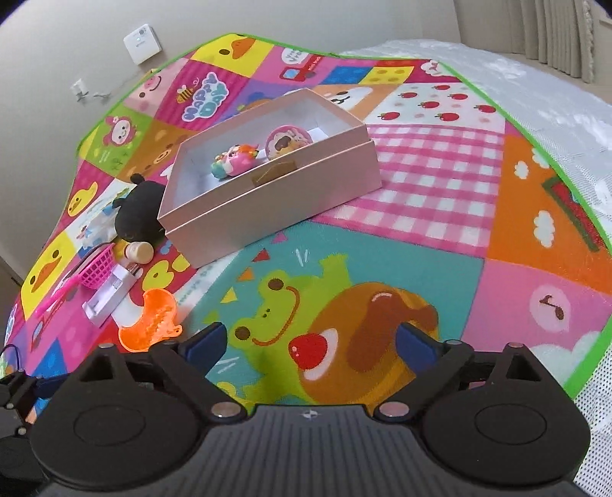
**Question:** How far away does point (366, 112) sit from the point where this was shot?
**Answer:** About 38.9 cm from the camera.

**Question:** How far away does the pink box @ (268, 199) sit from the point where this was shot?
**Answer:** About 23.5 cm from the camera.

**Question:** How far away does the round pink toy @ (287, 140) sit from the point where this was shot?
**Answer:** About 30.1 cm from the camera.

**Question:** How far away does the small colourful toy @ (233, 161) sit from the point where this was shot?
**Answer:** About 33.5 cm from the camera.

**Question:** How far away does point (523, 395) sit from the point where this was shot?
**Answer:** About 5.0 cm from the camera.

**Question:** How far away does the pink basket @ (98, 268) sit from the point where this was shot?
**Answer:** About 29.0 cm from the camera.

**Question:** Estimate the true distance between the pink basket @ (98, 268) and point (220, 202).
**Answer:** ~21.3 cm

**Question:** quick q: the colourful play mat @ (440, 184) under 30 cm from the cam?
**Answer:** yep

